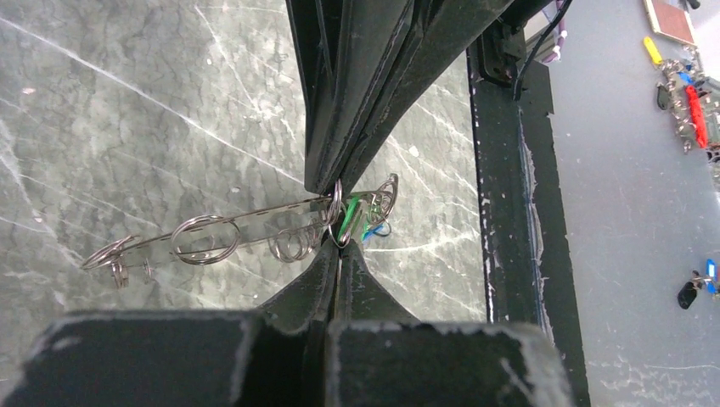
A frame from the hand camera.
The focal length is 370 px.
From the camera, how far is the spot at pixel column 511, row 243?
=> 35.9 cm
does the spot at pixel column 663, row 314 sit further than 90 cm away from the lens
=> Nope
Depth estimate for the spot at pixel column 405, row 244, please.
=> 30.7 cm
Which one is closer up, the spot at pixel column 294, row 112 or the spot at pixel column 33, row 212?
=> The spot at pixel column 33, row 212
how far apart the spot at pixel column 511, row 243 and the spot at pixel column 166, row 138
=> 31.2 cm
